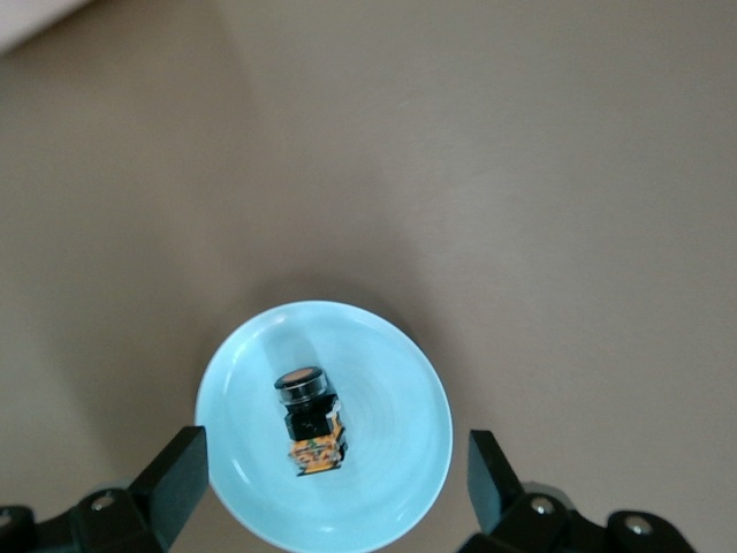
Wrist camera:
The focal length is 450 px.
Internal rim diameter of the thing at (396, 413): 0.174m
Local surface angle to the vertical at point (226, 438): 64 degrees
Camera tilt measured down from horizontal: 82 degrees
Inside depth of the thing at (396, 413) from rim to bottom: 0.017m
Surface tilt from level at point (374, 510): 24 degrees
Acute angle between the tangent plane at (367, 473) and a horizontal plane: 3 degrees
